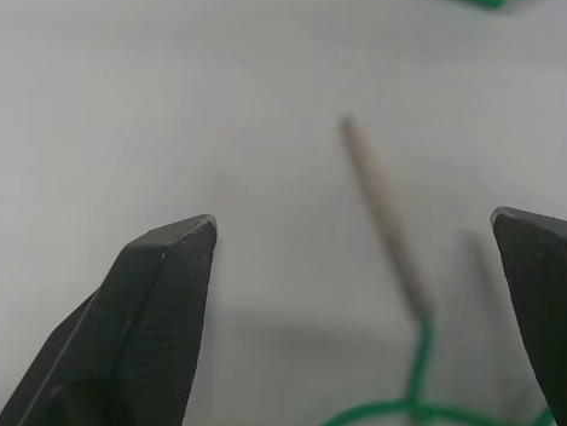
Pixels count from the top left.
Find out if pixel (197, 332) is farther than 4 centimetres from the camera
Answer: Yes.
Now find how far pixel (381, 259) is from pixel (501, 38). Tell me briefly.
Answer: A straight line from pixel (501, 38) to pixel (381, 259) would be 7.6 centimetres long.
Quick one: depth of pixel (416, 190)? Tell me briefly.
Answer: Pixel (416, 190) appears at a camera distance of 11.3 centimetres.
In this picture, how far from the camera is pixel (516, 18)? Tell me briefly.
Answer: The depth of pixel (516, 18) is 13.1 centimetres.
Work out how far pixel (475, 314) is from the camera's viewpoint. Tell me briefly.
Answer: Along the camera's viewing axis, pixel (475, 314) is 10.1 centimetres out.
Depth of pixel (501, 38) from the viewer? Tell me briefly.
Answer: Pixel (501, 38) appears at a camera distance of 12.9 centimetres.
